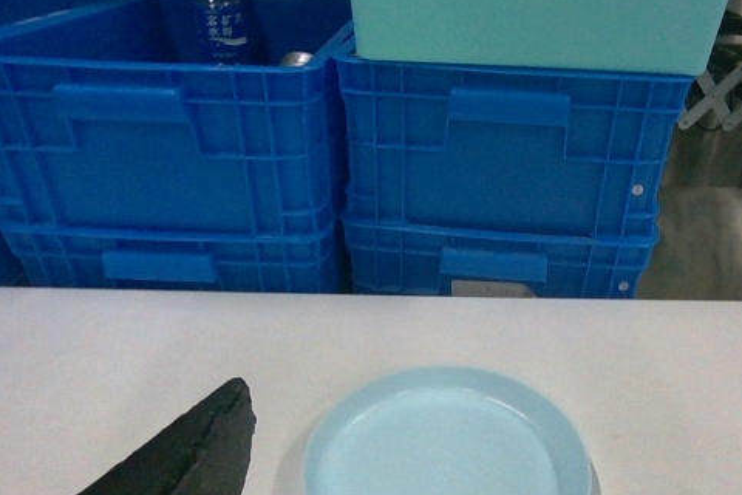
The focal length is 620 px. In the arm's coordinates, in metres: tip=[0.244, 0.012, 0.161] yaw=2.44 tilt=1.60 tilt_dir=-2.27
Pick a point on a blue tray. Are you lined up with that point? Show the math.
Blue tray: pixel (447, 480)
Going straight down, the gripper lands: below the picture
Gap right in the picture ≈ -0.009 m
Gap up in the picture ≈ 0.209 m
Picture right, in the arm's axes = (cos(yaw), sin(yaw)) = (cos(2.44), sin(2.44)) = (-0.764, 0.645)
Picture up, in the arm's axes = (-sin(yaw), cos(yaw)) = (-0.645, -0.764)
Move = gap right × picture right + gap up × picture up = -0.009 × (-0.764, 0.645) + 0.209 × (-0.645, -0.764) = (-0.128, -0.165) m
New position = tip + move = (0.244, 0.012) + (-0.128, -0.165) = (0.116, -0.153) m
Length of the move = √((-0.128)² + (-0.165)²) = 0.209 m
Lined up (within 0.02 m)? 0.209 ≥ 0.02, so no
